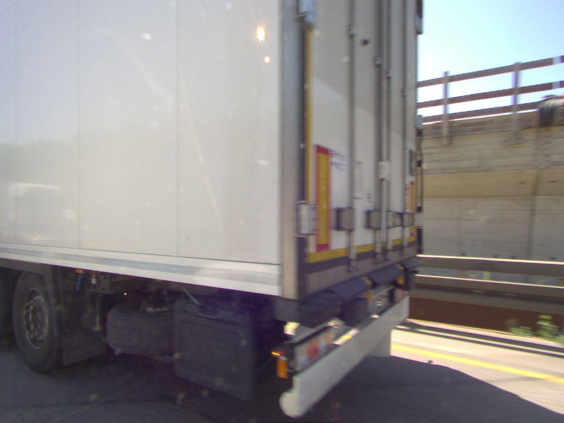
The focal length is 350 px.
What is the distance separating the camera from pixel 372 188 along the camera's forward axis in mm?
1865

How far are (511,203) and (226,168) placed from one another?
347 inches

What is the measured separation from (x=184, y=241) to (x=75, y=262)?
4.21 ft

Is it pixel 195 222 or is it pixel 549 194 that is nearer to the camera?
pixel 195 222

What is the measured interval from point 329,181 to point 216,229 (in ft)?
2.73

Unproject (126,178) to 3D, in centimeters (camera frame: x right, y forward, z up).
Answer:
(-111, 251, 23)

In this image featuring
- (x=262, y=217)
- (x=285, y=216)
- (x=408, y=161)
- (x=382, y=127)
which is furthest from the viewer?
(x=408, y=161)

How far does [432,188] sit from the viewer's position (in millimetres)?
3154

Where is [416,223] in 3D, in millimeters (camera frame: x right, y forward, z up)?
(1064, 2695, -92)

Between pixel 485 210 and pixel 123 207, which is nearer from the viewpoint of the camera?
pixel 123 207

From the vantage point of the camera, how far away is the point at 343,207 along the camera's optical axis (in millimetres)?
1591

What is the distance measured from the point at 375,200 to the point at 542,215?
8.48 metres

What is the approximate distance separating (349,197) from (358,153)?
9.4 inches

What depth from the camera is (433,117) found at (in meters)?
3.24

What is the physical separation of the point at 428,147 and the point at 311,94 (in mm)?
1817

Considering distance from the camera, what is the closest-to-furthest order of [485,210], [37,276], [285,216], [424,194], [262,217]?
1. [285,216]
2. [262,217]
3. [424,194]
4. [37,276]
5. [485,210]

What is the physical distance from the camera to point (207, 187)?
2077 millimetres

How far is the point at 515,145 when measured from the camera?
7.40 meters

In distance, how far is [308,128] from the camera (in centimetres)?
157

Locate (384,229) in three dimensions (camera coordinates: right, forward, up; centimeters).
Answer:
(57, 189, -10)

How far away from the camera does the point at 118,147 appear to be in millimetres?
2553

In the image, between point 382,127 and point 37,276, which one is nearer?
point 382,127

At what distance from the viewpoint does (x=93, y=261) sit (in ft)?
8.57
